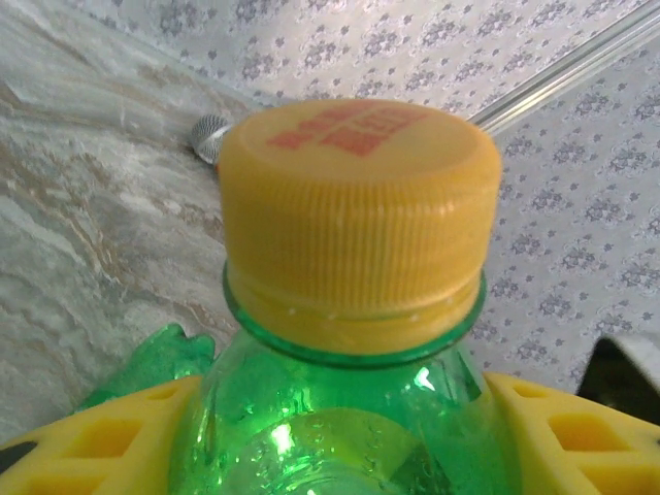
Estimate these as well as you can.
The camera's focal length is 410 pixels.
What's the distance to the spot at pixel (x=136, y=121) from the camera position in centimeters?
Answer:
38.6 cm.
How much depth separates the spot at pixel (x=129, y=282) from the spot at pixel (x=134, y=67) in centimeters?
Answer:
10.5 cm.
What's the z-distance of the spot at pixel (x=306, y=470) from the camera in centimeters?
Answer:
6.6 cm.
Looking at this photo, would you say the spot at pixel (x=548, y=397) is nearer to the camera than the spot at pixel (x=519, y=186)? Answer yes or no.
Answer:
Yes.
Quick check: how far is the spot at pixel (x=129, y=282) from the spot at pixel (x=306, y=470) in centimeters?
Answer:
28.9 cm.
